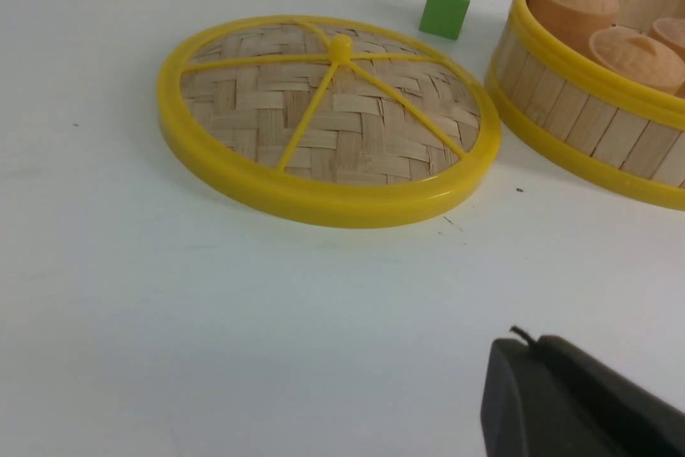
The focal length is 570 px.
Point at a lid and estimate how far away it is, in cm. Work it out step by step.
Pixel: (336, 116)
Edges: (158, 93), (495, 149)
Size in the image = sqrt((495 - 158)^2 + (149 - 93)^2) = 342 px
Real size: about 21.3 cm
Depth = focal length * real size / size in the image = 570 * 21.3 / 342 = 35.5 cm
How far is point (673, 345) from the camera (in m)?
0.296
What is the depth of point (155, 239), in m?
0.297
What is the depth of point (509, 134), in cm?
43.1
